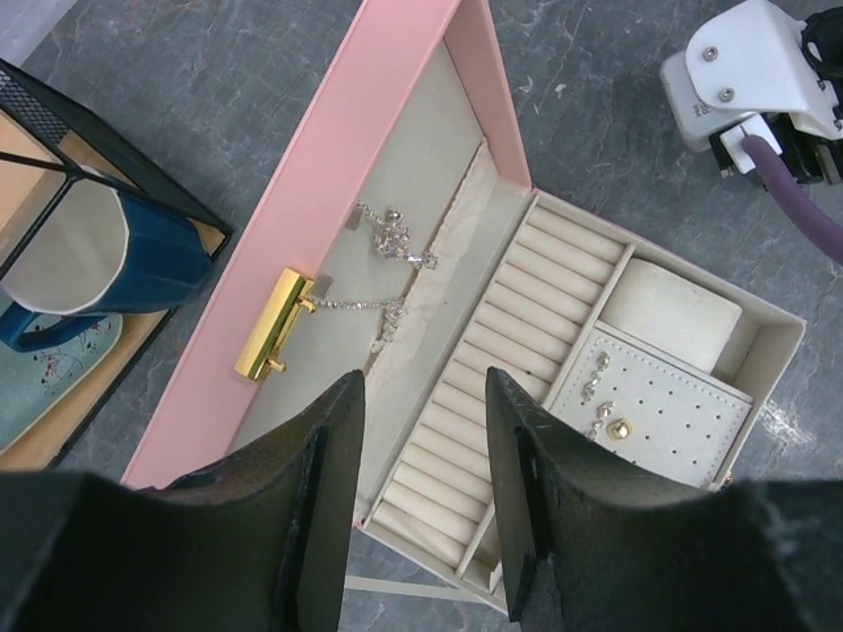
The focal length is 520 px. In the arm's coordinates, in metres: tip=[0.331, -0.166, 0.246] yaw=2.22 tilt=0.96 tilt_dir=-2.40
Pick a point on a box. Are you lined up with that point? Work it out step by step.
Box: at (431, 144)
Spot straight below the gripper: (462, 368)
Offset right in the image ≈ -0.003 m
Offset up in the image ≈ 0.093 m
Image right, in the arm's axes = (cos(yaw), sin(yaw)) = (cos(2.22), sin(2.22)) = (-0.605, 0.797)
Image up, in the arm's axes = (-sin(yaw), cos(yaw)) = (-0.797, -0.605)
Move = offset right × image right + offset up × image up = -0.003 × (-0.605, 0.797) + 0.093 × (-0.797, -0.605) = (-0.072, -0.059) m
Target = tip + move = (0.331, -0.166) + (-0.072, -0.059) = (0.259, -0.225) m
Length of the move = √((-0.072)² + (-0.059)²) = 0.093 m
Lined up (within 0.02 m)? 0.093 ≥ 0.02, so no
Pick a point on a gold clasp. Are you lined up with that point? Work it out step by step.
Gold clasp: at (291, 295)
Spot straight below the gripper: (462, 368)
Offset right in the image ≈ -0.033 m
Offset up in the image ≈ 0.024 m
Image right, in the arm's axes = (cos(yaw), sin(yaw)) = (cos(2.22), sin(2.22)) = (-0.605, 0.797)
Image up, in the arm's axes = (-sin(yaw), cos(yaw)) = (-0.797, -0.605)
Move = offset right × image right + offset up × image up = -0.033 × (-0.605, 0.797) + 0.024 × (-0.797, -0.605) = (0.001, -0.041) m
Target = tip + move = (0.331, -0.166) + (0.001, -0.041) = (0.332, -0.207) m
Length of the move = √(0.001² + (-0.041)²) = 0.041 m
Lined up (within 0.02 m)? 0.041 ≥ 0.02, so no
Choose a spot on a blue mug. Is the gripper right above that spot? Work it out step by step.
Blue mug: at (145, 266)
Spot straight below the gripper: (462, 368)
Offset right in the image ≈ -0.177 m
Offset up in the image ≈ 0.061 m
Image right, in the arm's axes = (cos(yaw), sin(yaw)) = (cos(2.22), sin(2.22)) = (-0.605, 0.797)
Image up, in the arm's axes = (-sin(yaw), cos(yaw)) = (-0.797, -0.605)
Move = offset right × image right + offset up × image up = -0.177 × (-0.605, 0.797) + 0.061 × (-0.797, -0.605) = (0.058, -0.178) m
Target = tip + move = (0.331, -0.166) + (0.058, -0.178) = (0.389, -0.344) m
Length of the move = √(0.058² + (-0.178)²) = 0.187 m
Lined up (within 0.02 m)? 0.187 ≥ 0.02, so no
